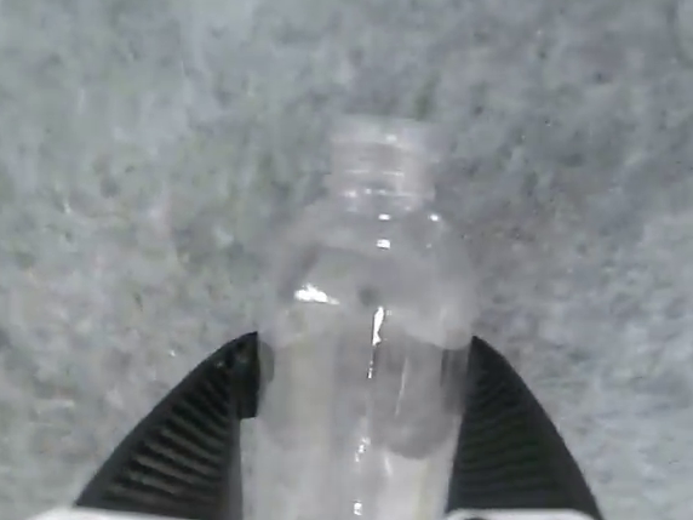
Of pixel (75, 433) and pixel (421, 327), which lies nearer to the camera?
Pixel (421, 327).
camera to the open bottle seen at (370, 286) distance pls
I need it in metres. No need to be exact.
0.12 metres.
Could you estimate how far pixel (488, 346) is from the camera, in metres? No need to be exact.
0.13 metres.
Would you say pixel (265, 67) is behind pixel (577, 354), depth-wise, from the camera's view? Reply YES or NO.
NO.
